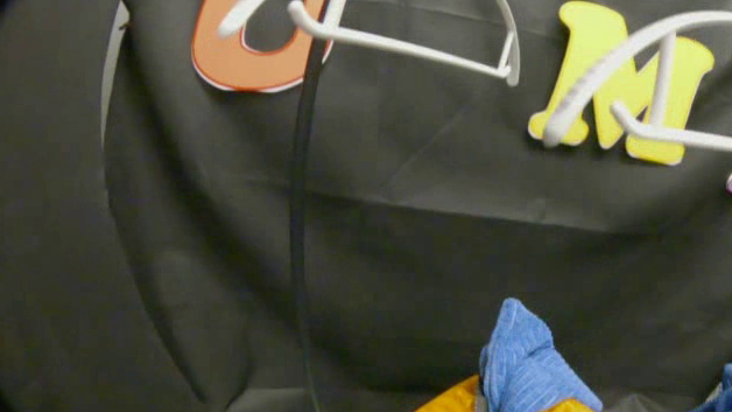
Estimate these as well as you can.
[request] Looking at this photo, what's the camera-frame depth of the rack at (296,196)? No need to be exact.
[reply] 42 centimeters
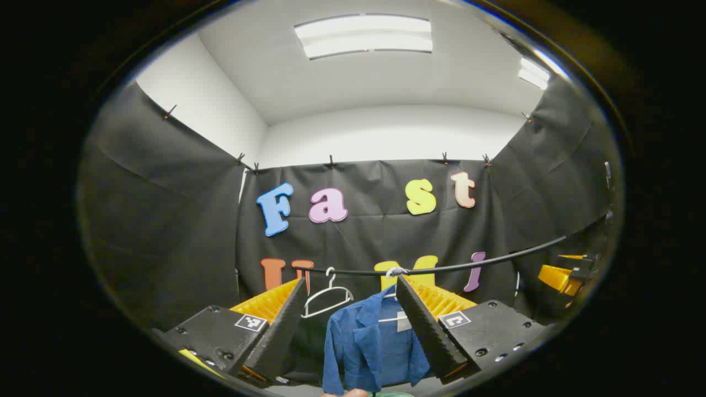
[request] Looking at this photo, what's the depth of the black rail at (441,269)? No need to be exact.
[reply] 38 centimeters
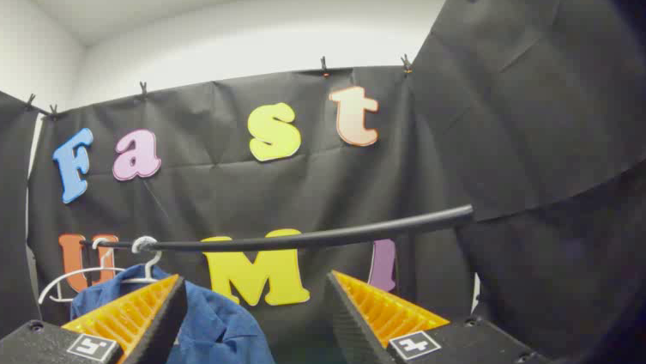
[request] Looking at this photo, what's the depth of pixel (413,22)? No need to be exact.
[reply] 173 centimeters
